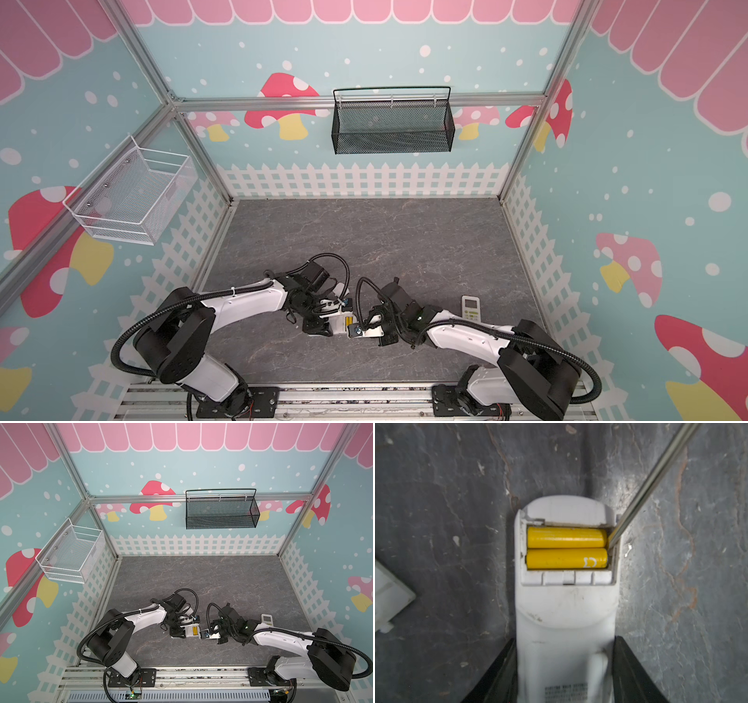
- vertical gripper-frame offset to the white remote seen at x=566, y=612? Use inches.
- 1.2 inches up.
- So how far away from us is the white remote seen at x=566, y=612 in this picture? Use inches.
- 3.1 inches.
